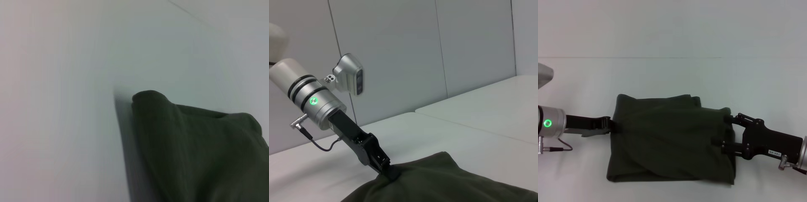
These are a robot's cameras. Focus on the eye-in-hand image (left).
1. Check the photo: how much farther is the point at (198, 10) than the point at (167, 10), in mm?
74 mm.
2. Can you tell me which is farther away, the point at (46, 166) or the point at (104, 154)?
The point at (104, 154).
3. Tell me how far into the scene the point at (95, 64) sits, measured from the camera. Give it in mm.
230 mm.
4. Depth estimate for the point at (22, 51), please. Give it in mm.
187 mm.
